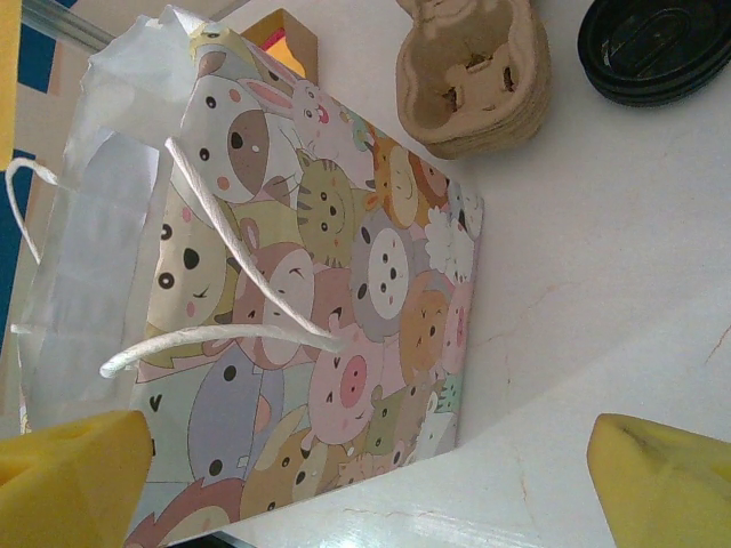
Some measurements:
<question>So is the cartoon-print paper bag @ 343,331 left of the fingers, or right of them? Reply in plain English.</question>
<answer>With the gripper as reference, the cartoon-print paper bag @ 343,331 sits to the left.</answer>
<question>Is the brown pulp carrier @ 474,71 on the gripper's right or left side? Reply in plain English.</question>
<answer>To bring the tool in line with the brown pulp carrier @ 474,71, nudge it right.</answer>
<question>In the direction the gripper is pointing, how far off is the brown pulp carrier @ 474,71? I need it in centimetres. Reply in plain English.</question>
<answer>The approach-axis offset between the TCP and the brown pulp carrier @ 474,71 is 31.5 cm.</answer>
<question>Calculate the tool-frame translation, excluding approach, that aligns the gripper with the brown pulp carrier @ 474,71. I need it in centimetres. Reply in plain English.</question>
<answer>The alignment correction needed for the brown pulp carrier @ 474,71 in the gripper's own frame is 8.2 cm right and 5.7 cm up.</answer>
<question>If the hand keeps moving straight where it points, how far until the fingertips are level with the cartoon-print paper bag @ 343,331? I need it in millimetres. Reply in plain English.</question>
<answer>Along the tool axis, the cartoon-print paper bag @ 343,331 sits beyond the tool tip by 98 mm.</answer>
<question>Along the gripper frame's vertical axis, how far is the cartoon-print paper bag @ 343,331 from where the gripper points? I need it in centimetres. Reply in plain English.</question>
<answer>The TCP, moving up or down in the end effector's frame to center on the cartoon-print paper bag @ 343,331, needs to go 4.0 cm down.</answer>
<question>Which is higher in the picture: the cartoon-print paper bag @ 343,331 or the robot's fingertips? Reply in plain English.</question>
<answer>In the picture, the cartoon-print paper bag @ 343,331 appears higher than the robot's fingertips.</answer>
